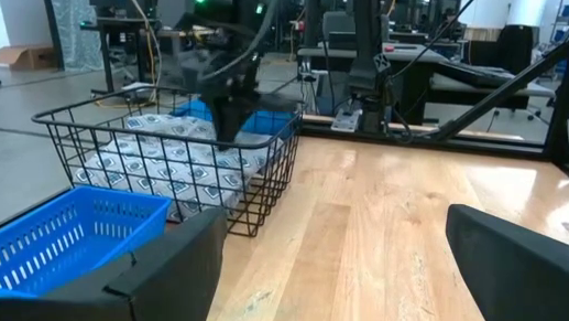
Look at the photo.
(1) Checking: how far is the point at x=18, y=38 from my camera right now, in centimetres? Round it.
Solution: 472 centimetres
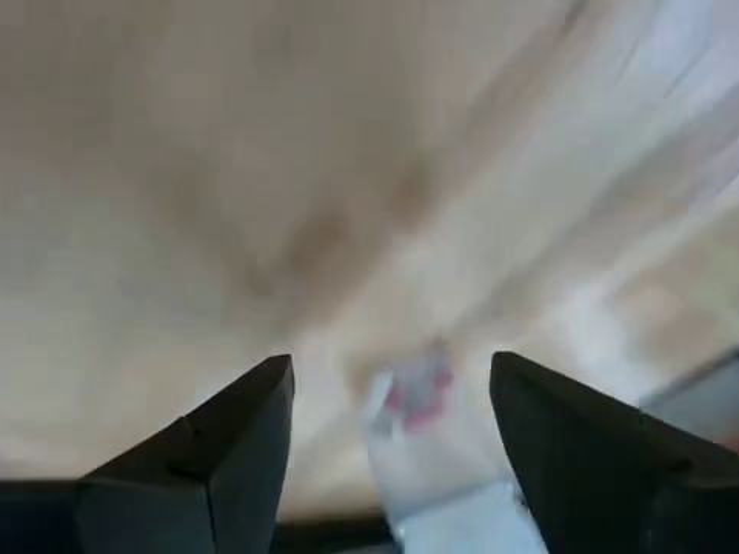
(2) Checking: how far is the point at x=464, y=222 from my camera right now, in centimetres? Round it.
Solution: 12 centimetres
